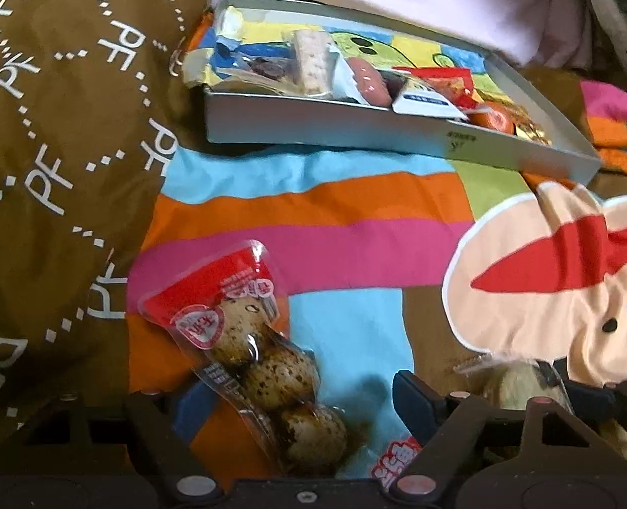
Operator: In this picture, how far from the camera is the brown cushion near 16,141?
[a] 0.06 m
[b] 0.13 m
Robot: b
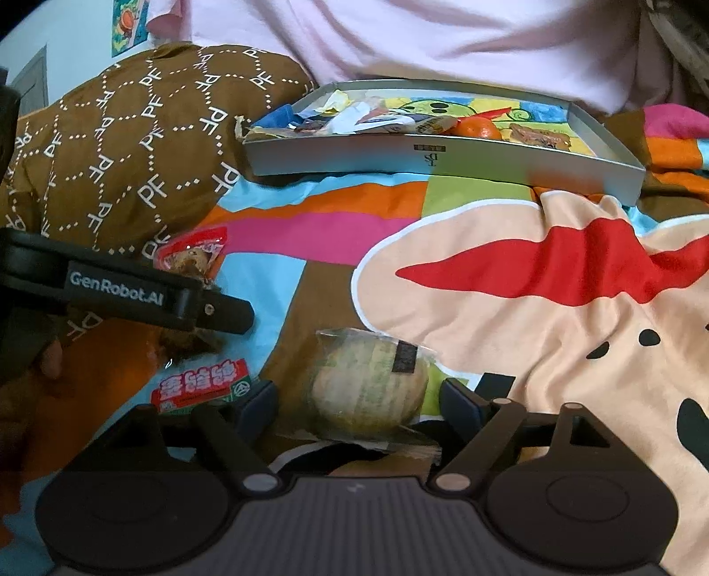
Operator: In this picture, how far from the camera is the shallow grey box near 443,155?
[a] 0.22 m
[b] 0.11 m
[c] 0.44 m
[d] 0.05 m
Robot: a
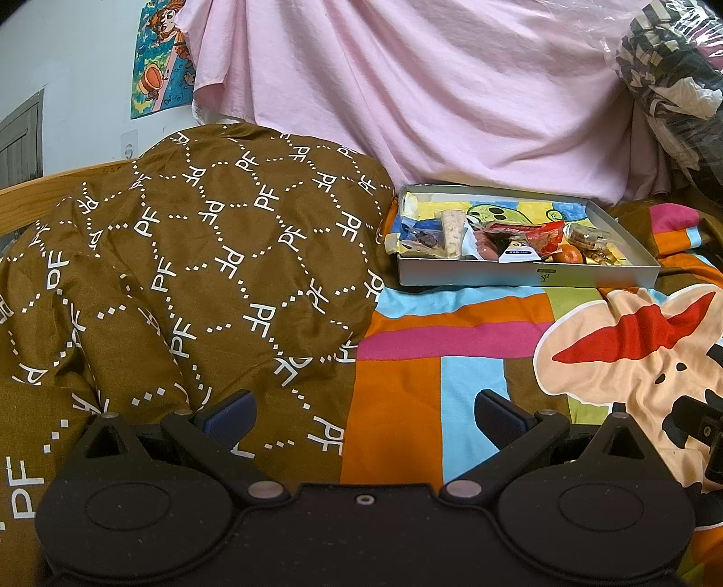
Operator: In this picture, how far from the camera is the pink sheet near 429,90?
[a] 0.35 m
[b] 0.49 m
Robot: b
